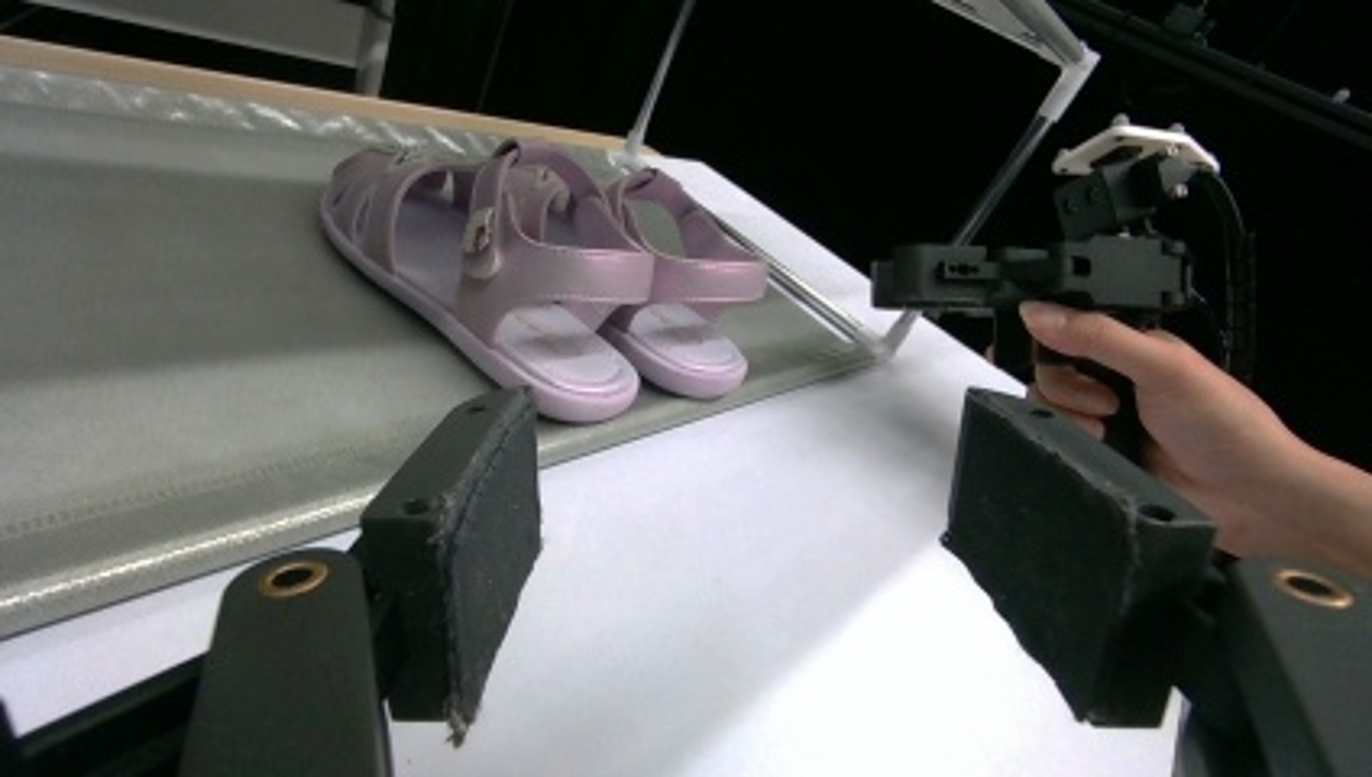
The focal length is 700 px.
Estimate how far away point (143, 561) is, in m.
0.149
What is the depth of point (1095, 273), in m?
0.290
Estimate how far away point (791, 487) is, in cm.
28.6
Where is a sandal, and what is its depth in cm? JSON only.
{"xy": [422, 218], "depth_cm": 29.8}
